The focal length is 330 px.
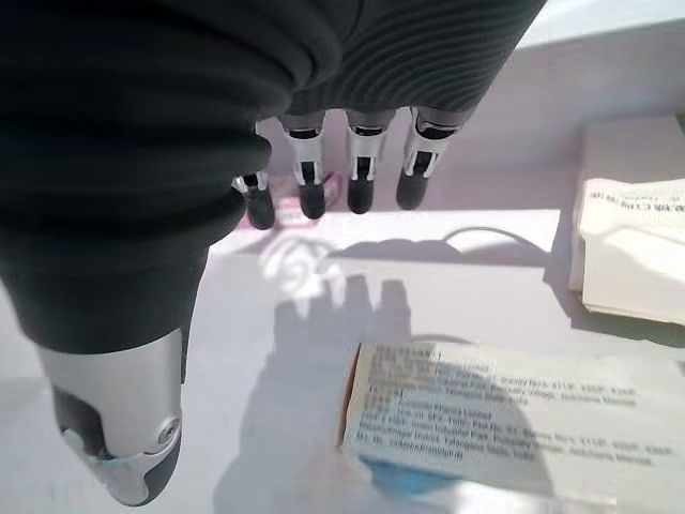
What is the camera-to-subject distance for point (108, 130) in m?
0.04

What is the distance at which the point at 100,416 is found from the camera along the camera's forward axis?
0.192ft

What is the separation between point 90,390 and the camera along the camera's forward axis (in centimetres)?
5.6

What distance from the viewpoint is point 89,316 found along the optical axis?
0.161ft

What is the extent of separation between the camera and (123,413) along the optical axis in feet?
0.20

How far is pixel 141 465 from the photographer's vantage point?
6.8 centimetres

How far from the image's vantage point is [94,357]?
5.3cm

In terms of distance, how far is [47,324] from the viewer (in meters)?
0.05
